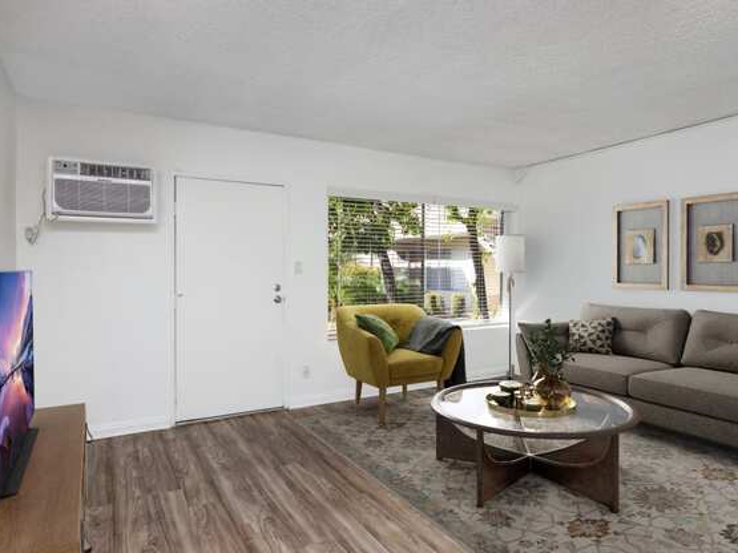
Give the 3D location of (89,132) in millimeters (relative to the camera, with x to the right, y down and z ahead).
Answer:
(-1977, -1023, 3673)

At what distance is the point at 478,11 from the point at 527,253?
378 centimetres

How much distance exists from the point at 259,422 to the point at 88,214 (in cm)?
195

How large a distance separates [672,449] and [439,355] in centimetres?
174

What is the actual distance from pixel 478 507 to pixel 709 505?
1.16 meters

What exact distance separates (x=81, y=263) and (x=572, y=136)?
13.1 feet

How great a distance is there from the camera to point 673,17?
2.30 metres

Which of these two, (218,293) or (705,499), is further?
(218,293)

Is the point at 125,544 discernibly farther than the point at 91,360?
No

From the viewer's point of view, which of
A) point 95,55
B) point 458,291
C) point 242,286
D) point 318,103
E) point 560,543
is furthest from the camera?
point 458,291

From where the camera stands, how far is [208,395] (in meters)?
4.10

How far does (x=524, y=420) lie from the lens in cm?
258

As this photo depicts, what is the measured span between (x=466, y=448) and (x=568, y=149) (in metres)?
3.21

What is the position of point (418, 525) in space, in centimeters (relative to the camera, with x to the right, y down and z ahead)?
(23, 116, 237)

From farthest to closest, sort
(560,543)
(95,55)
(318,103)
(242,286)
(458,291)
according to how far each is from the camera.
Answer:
(458,291), (242,286), (318,103), (95,55), (560,543)

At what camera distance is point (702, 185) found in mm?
4018

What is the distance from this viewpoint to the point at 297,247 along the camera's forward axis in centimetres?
448

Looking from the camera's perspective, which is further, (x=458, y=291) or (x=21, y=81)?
(x=458, y=291)

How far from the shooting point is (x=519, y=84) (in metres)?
3.15

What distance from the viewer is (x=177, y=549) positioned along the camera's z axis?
2224 millimetres

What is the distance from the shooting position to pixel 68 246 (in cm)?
360

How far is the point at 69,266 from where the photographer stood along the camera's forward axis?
11.9 ft

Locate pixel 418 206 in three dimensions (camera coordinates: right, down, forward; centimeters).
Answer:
(51, -73, 527)
